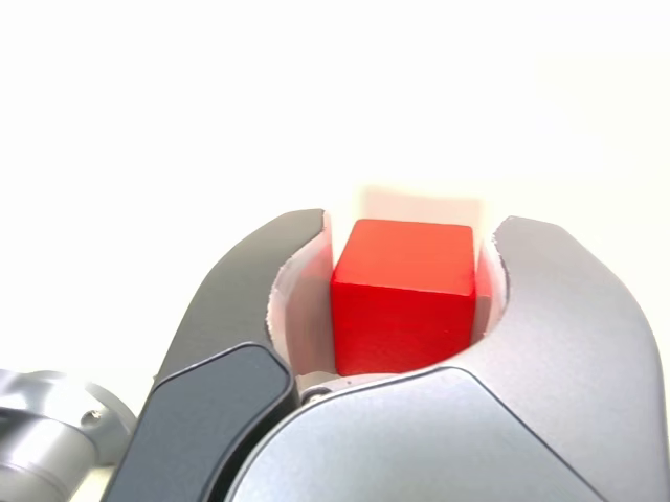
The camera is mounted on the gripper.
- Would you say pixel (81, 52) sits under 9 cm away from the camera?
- No.
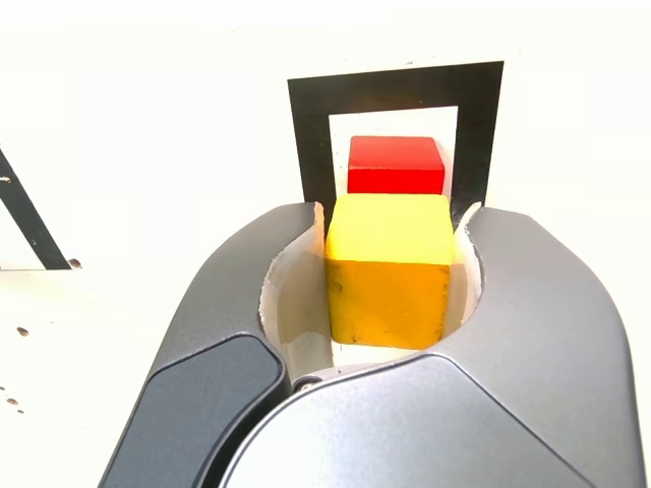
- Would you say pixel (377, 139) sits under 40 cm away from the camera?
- Yes.
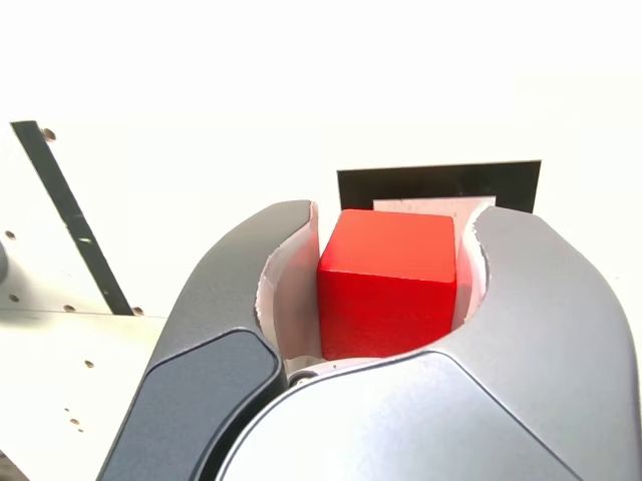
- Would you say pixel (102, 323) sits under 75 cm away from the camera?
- Yes.
